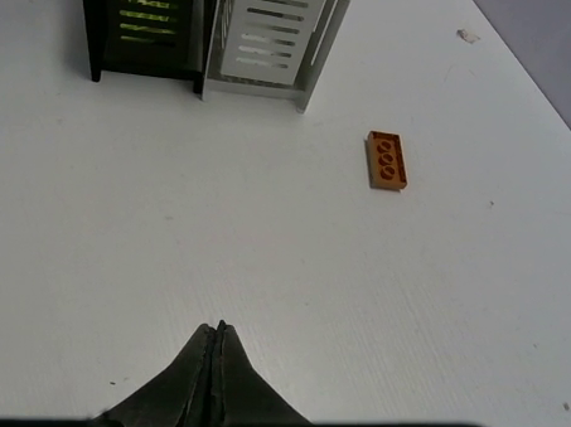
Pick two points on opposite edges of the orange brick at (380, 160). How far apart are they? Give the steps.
Physical size ≈ 3.5 cm
Endpoints: (369, 162), (402, 158)
Apparent size = sqrt((402 - 369)^2 + (162 - 158)^2) = 33 px
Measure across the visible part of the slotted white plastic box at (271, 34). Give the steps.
Physical size ≈ 10.6 cm
Endpoints: (215, 27), (331, 43)
Apparent size = sqrt((331 - 215)^2 + (43 - 27)^2) = 117 px
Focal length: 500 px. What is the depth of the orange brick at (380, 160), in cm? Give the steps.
Distance from the camera = focal length * physical size / apparent size = 500 * 3.5 / 33 = 53.0 cm
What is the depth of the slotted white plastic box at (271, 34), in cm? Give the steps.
Distance from the camera = focal length * physical size / apparent size = 500 * 10.6 / 117 = 45.3 cm
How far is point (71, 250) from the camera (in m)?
0.402
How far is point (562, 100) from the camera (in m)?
0.584
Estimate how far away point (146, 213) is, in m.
0.429
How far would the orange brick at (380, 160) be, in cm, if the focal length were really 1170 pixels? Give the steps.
Distance from the camera = focal length * physical size / apparent size = 1170 * 3.5 / 33 = 124.1 cm
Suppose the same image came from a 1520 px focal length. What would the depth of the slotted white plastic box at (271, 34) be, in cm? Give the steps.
Distance from the camera = focal length * physical size / apparent size = 1520 * 10.6 / 117 = 137.7 cm
